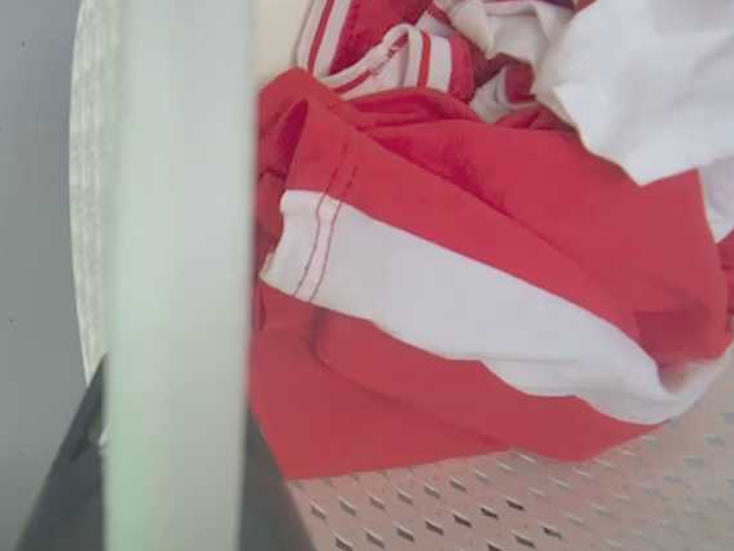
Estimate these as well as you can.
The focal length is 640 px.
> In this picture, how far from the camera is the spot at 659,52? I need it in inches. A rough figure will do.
That's 9 inches.
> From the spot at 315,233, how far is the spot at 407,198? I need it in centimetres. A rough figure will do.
Approximately 3 centimetres.
